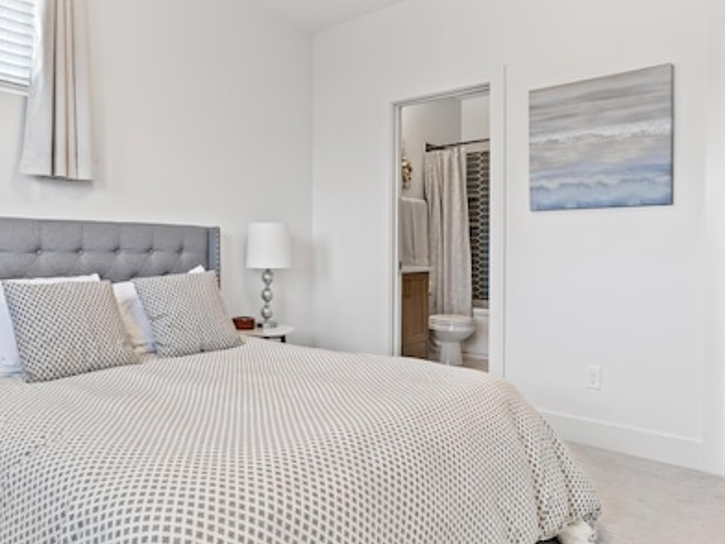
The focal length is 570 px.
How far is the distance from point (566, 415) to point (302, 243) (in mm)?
2108

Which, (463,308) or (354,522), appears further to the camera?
(463,308)

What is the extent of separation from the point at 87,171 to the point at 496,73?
2.36m

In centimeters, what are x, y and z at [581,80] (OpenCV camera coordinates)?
(116, -103, 315)

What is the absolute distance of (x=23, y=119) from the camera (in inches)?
103

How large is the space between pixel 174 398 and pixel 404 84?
9.26ft

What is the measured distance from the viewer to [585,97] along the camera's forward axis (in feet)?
10.3

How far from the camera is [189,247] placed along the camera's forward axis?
329cm

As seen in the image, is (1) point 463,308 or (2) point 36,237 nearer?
(2) point 36,237

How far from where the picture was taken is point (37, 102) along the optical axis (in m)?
2.57

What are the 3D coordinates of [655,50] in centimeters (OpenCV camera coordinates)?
(145, -110, 294)

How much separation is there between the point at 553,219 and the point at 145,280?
2207 millimetres

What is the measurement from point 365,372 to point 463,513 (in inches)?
24.8

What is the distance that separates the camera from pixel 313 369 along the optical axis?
214 centimetres

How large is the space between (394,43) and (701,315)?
8.10 feet

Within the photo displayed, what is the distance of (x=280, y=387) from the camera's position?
1.87m

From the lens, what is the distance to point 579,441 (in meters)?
3.25

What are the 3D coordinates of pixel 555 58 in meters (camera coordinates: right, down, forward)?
(1.06, -1.19, 3.24)

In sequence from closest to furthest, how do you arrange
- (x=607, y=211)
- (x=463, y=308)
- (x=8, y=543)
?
(x=8, y=543)
(x=607, y=211)
(x=463, y=308)

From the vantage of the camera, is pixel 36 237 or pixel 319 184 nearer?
pixel 36 237

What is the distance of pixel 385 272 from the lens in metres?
3.99

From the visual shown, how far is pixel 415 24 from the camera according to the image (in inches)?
149

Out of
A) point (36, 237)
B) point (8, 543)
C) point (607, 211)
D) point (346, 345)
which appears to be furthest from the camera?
point (346, 345)
